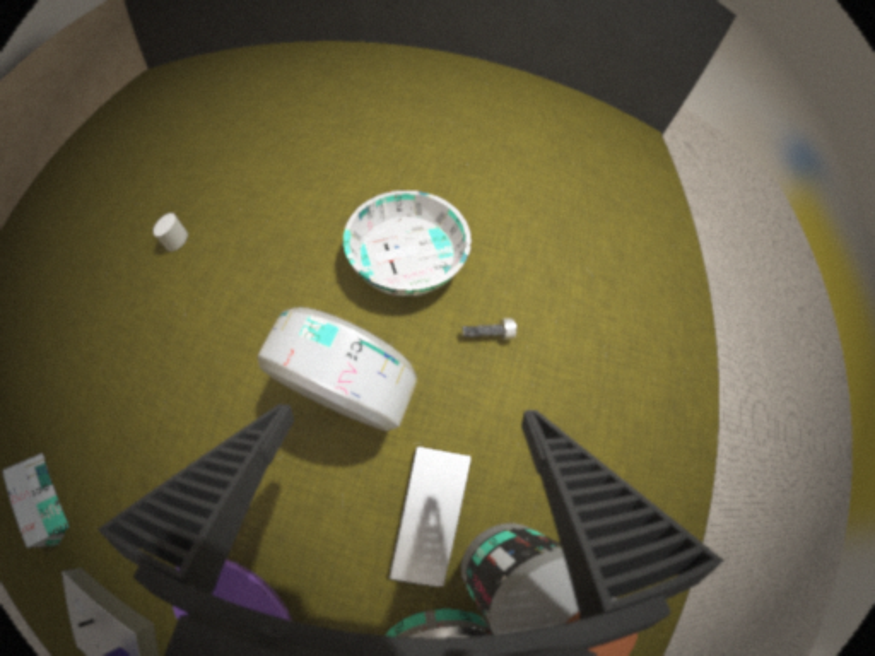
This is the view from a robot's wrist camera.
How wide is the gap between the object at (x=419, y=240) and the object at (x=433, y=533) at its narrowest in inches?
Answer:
4
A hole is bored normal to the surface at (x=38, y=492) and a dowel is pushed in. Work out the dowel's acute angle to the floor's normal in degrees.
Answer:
45
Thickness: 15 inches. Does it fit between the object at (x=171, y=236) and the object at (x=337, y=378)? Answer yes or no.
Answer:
no
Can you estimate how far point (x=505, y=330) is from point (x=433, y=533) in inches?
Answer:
6
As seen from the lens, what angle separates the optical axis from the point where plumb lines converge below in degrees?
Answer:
23
